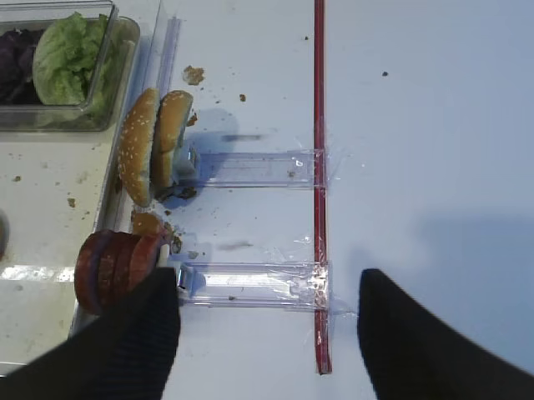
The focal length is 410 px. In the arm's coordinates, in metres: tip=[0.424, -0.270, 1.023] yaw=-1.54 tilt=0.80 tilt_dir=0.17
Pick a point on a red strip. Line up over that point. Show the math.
Red strip: pixel (317, 167)
Spot straight below the gripper: (304, 340)
Error right in the picture ~ 0.017 m
Error up in the picture ~ 0.152 m
Picture right, in the arm's axes = (cos(yaw), sin(yaw)) = (cos(-1.54), sin(-1.54)) = (0.031, -1.000)
Picture up, in the arm's axes = (-sin(yaw), cos(yaw)) = (1.000, 0.031)
Move = error right * picture right + error up * picture up = 0.017 * (0.031, -1.000) + 0.152 * (1.000, 0.031) = (0.153, -0.012) m
New position = tip + move = (0.424, -0.270) + (0.153, -0.012) = (0.577, -0.282) m
Length of the move = sqrt(0.153**2 + (-0.012)**2) = 0.153 m
Lined up to begin with (within 0.02 m)? 0.153 >= 0.02, so no
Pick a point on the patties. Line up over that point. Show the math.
Patties: pixel (113, 268)
Spot straight below the gripper: (304, 340)
Error right in the picture ~ -0.134 m
Error up in the picture ~ 0.046 m
Picture right, in the arm's axes = (cos(yaw), sin(yaw)) = (cos(-1.54), sin(-1.54)) = (0.031, -1.000)
Picture up, in the arm's axes = (-sin(yaw), cos(yaw)) = (1.000, 0.031)
Move = error right * picture right + error up * picture up = -0.134 * (0.031, -1.000) + 0.046 * (1.000, 0.031) = (0.042, 0.135) m
New position = tip + move = (0.424, -0.270) + (0.042, 0.135) = (0.466, -0.135) m
Length of the move = sqrt(0.042**2 + 0.135**2) = 0.141 m
Lined up to begin with (within 0.02 m)? 0.141 >= 0.02, so no
